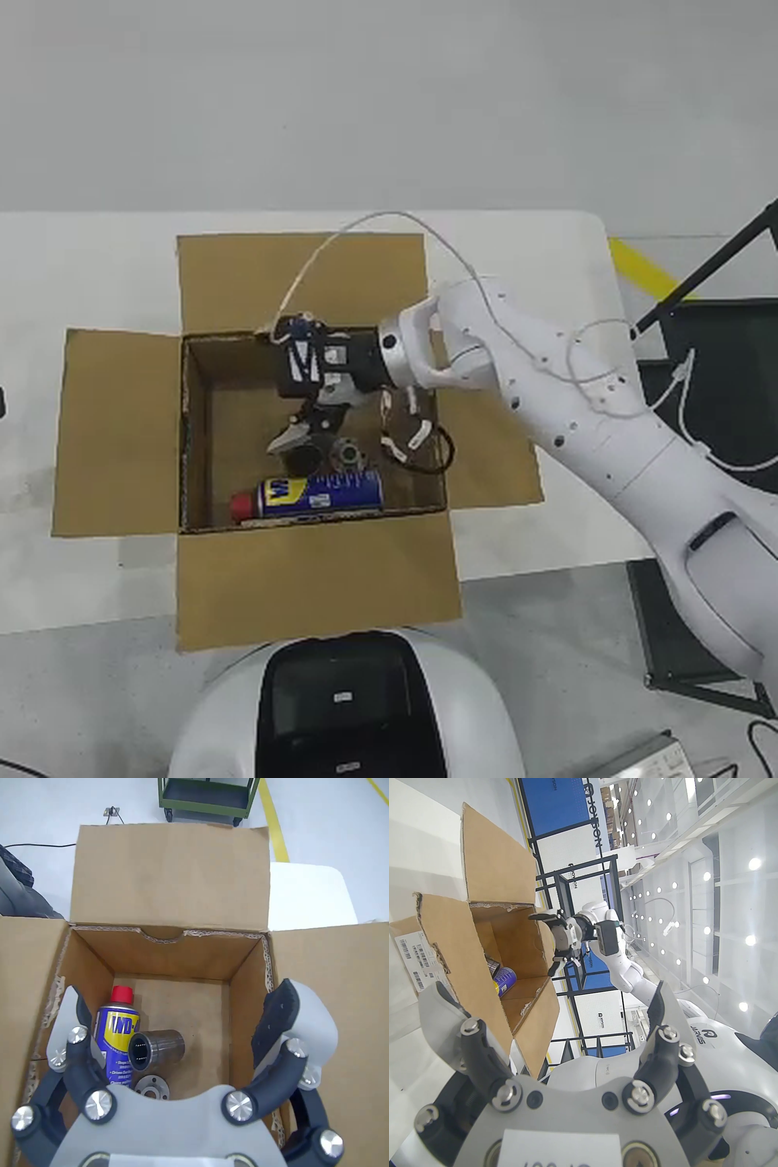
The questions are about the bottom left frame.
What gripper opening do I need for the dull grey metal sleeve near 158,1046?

About 1.8 in

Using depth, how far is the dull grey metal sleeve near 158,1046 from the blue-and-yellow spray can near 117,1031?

About 2.5 in

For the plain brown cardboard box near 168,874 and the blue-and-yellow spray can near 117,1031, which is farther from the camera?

The blue-and-yellow spray can

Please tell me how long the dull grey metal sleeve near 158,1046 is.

About 3.3 in

